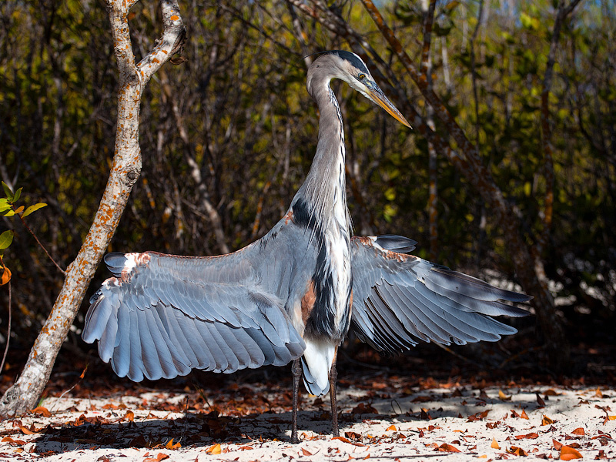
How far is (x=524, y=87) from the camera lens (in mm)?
12952

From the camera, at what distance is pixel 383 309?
7507mm

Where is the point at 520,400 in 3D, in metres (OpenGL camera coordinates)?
(1.52, -1.21, -8.41)

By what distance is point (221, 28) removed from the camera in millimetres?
12008

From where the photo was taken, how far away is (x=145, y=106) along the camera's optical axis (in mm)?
10798

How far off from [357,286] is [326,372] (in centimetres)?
85

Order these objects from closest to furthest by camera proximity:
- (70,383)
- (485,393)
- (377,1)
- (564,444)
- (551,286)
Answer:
(564,444) → (485,393) → (70,383) → (551,286) → (377,1)

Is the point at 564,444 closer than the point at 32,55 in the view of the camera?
Yes

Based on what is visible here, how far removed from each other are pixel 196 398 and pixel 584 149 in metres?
6.67

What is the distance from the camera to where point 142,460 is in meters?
5.74

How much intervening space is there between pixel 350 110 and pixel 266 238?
4.79 meters

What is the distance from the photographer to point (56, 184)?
10.9 metres

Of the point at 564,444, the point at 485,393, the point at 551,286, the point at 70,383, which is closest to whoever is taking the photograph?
the point at 564,444

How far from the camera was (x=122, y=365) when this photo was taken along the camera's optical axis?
6.06 m

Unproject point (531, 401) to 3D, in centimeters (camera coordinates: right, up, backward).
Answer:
(158, -120, -833)

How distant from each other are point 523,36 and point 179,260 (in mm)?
10331

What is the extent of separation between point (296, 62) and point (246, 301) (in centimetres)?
480

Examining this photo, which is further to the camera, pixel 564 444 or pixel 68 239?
pixel 68 239

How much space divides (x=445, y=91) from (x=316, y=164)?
8.34m

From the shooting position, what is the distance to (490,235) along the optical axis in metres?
14.0

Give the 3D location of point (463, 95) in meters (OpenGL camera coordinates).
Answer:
(1.91, 1.66, -14.47)

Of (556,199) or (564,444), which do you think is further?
(556,199)

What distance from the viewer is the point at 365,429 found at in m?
7.29
